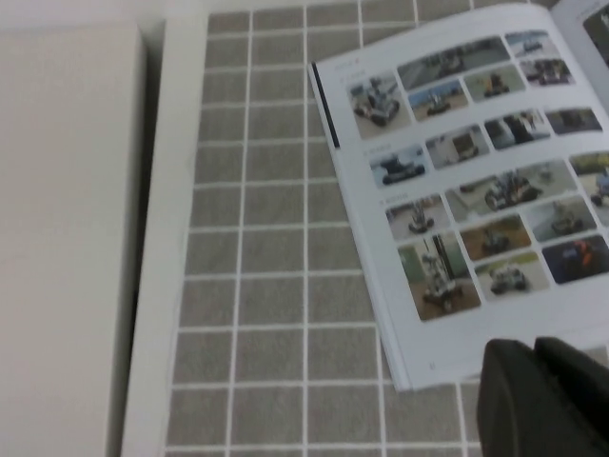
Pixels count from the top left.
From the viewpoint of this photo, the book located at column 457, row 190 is 41.8 centimeters away.
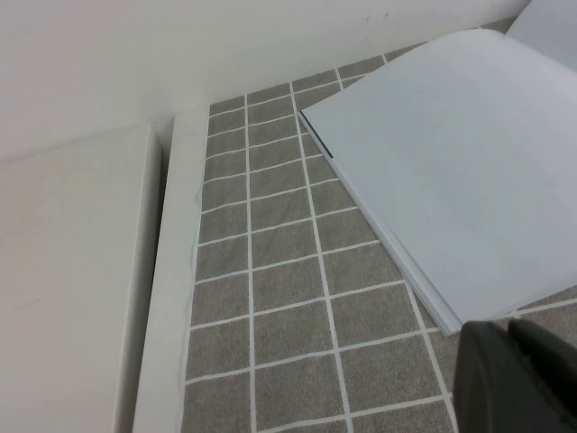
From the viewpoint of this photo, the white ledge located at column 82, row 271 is 41.9 centimeters away.
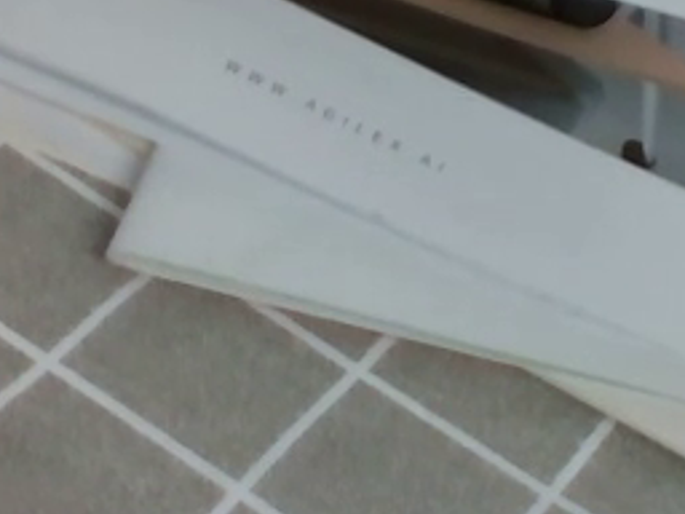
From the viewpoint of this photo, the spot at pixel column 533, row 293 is 34.5 centimeters away.
